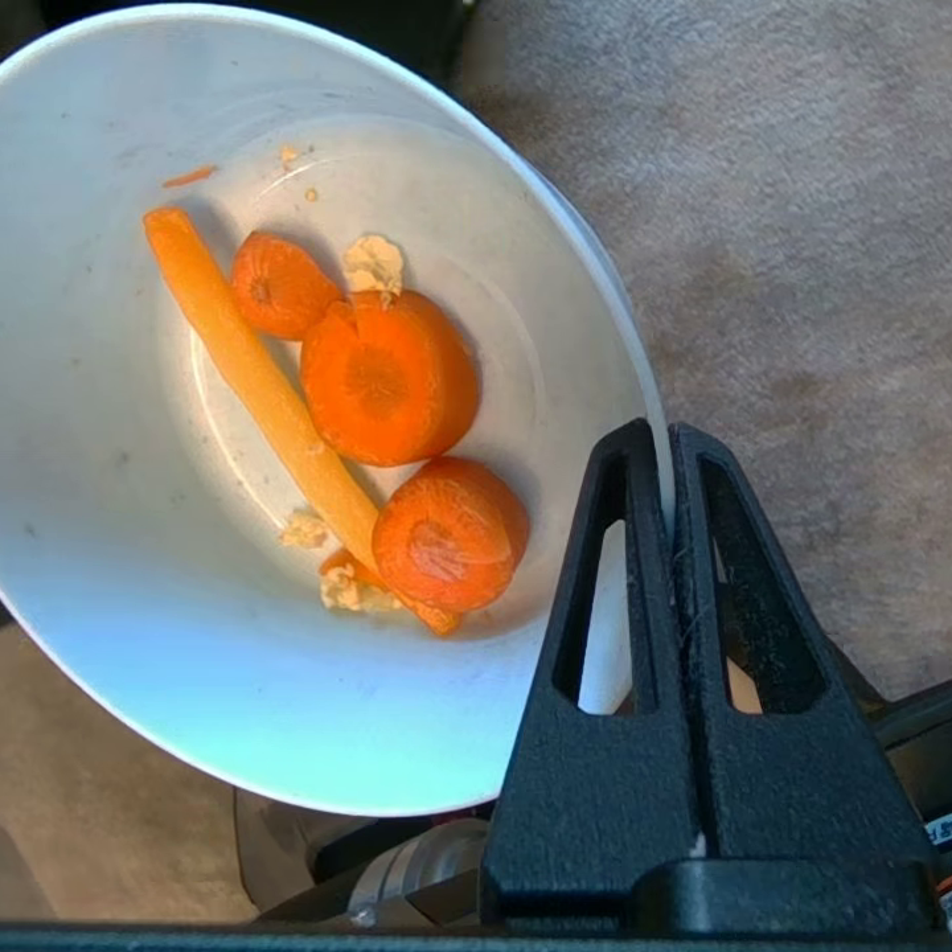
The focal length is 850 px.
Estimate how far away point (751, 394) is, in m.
0.723
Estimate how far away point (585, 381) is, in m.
0.145
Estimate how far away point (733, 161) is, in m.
0.667
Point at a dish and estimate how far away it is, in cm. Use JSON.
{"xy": [73, 530], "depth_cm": 14.8}
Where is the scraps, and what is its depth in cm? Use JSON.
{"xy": [378, 385], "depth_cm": 14.4}
